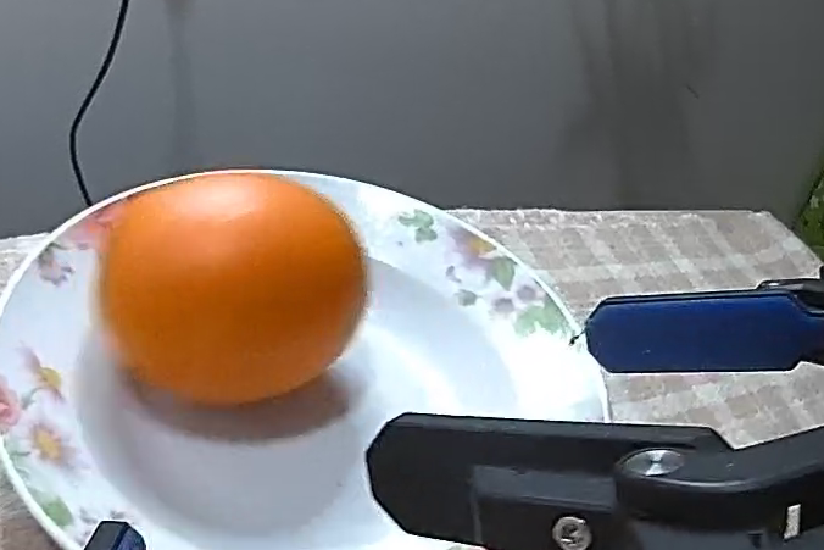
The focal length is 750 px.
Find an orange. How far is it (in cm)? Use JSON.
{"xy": [229, 282], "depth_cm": 19.0}
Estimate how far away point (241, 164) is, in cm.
48.8
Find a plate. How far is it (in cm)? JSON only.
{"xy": [271, 540], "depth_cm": 18.8}
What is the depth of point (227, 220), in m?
0.190
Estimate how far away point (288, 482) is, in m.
0.206
